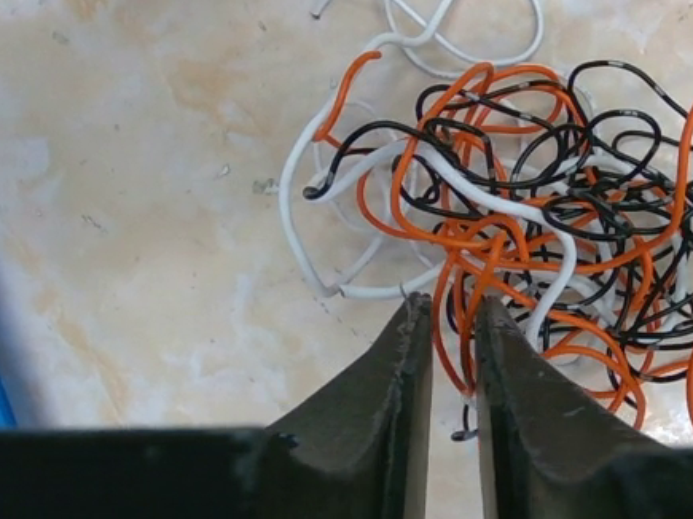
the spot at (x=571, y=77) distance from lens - 17.3cm
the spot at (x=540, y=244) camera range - 16.3cm
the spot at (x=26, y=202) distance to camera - 25.5cm
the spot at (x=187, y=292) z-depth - 24.0cm
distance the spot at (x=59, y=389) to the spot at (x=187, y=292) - 6.5cm
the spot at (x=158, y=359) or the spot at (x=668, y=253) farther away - The spot at (x=158, y=359)
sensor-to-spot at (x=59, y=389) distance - 26.5cm
